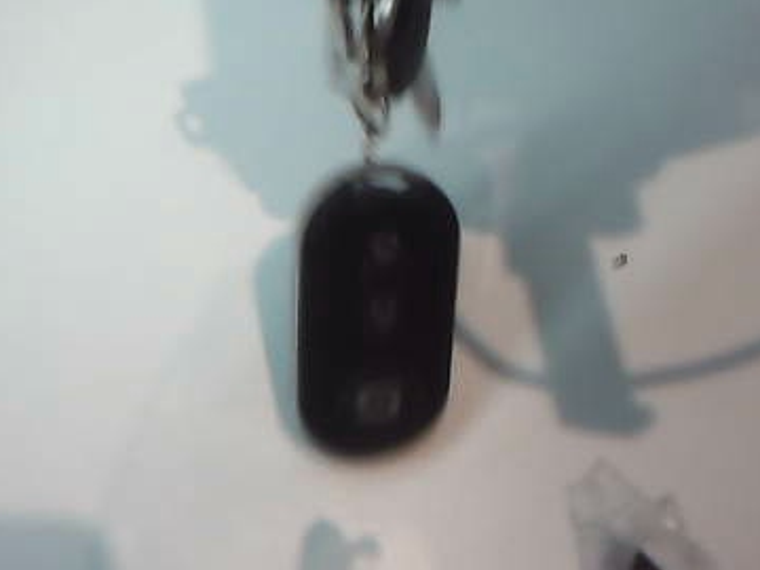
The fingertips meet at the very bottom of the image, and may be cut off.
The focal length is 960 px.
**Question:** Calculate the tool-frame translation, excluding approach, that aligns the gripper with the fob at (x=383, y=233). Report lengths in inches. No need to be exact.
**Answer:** right: 1 inch and down: 1 inch

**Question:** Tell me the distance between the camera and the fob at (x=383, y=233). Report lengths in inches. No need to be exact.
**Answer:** about 8 inches

